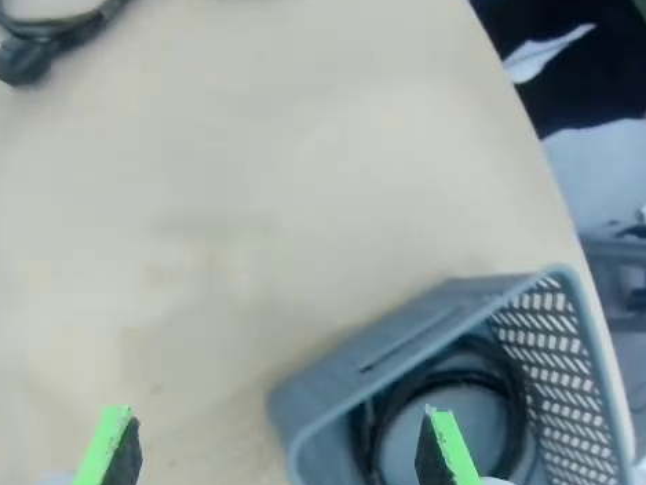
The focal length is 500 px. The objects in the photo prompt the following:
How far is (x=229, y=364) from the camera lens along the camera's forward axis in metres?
0.361

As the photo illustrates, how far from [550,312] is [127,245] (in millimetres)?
310

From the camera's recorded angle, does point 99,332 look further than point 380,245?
No

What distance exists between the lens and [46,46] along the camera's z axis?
0.306 m

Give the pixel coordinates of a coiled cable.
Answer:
(373, 452)

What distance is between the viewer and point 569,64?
0.765m

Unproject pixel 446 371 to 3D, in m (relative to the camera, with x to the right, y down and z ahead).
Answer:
(0.104, 0.107, 0.401)

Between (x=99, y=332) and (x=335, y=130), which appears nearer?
(x=99, y=332)

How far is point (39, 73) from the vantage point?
0.308 m

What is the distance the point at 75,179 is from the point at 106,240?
0.169 feet

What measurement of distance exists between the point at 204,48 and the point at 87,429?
303mm

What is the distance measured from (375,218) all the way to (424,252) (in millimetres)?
52

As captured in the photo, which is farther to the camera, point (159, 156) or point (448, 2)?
point (448, 2)

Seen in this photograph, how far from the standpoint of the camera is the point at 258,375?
366 mm

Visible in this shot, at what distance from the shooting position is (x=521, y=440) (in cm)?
41.0

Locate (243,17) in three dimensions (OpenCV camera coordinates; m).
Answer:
(-0.063, -0.182, 0.374)

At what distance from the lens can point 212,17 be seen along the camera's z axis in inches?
14.45

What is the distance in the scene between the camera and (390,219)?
402mm
